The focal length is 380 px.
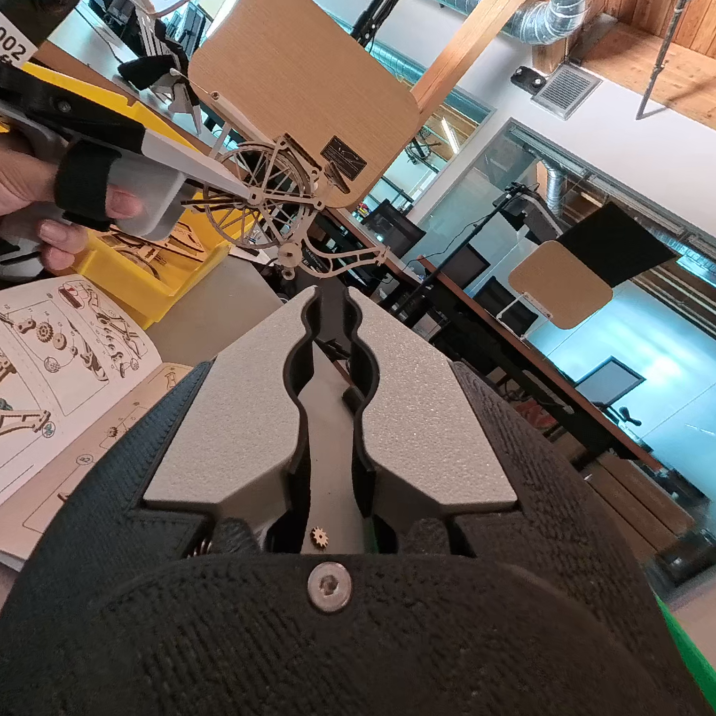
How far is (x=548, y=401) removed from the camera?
1.587 metres

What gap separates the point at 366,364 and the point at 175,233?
0.428m

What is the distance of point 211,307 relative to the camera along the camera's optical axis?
0.413 meters

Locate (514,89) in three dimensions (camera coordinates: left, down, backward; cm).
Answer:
(-153.1, -266.4, -360.3)

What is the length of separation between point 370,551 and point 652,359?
12.580 feet

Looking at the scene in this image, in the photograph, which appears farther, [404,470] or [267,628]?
[404,470]

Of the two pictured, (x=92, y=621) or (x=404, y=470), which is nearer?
(x=92, y=621)

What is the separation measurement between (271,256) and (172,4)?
21.95 inches

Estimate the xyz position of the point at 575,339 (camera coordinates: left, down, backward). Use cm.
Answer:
(-192.1, -19.5, -351.1)

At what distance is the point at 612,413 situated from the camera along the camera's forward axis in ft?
7.021

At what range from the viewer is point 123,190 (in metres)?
0.199

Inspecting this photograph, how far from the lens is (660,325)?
10.719 feet

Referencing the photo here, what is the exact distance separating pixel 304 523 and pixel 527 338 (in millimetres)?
3765

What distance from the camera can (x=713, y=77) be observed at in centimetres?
296.2

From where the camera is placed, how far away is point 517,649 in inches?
1.95

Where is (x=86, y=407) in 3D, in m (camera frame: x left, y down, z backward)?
(0.155, 0.027, -0.209)

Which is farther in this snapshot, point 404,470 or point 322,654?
point 404,470

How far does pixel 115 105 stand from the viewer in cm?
39.7

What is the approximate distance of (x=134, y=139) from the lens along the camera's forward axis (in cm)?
18.6

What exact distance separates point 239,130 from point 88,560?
667 mm

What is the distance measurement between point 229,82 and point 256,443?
2.236 ft
